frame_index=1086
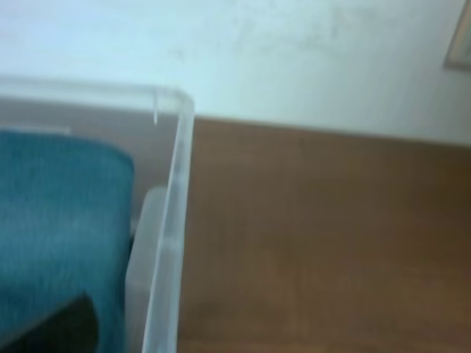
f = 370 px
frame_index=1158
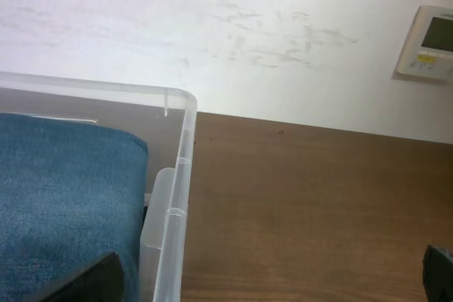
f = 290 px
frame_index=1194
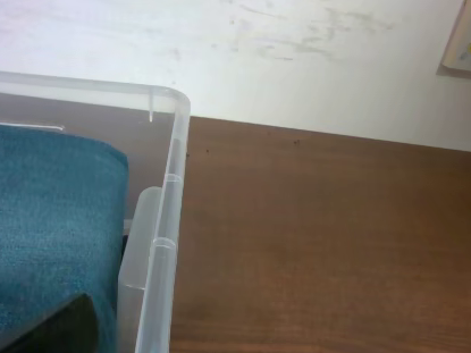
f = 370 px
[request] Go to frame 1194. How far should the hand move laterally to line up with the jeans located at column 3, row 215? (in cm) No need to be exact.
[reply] 15cm left
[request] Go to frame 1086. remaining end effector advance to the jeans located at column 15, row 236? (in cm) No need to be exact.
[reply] 9cm
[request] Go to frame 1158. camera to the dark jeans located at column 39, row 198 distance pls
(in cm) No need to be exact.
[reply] 19cm
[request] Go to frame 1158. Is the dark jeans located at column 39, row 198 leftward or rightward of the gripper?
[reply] Left
